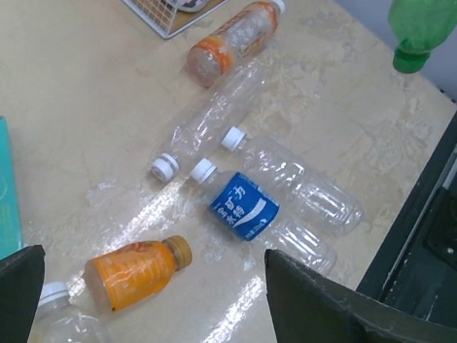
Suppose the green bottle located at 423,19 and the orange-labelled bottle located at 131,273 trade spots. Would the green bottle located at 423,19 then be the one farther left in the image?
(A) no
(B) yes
(B)
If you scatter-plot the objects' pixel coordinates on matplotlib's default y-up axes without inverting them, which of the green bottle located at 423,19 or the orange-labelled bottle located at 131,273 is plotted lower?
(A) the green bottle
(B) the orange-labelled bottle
(A)
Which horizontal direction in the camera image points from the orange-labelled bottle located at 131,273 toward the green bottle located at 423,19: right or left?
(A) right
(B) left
(A)
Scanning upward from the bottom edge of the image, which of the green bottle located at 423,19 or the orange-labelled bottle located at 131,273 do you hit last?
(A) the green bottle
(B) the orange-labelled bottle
(A)
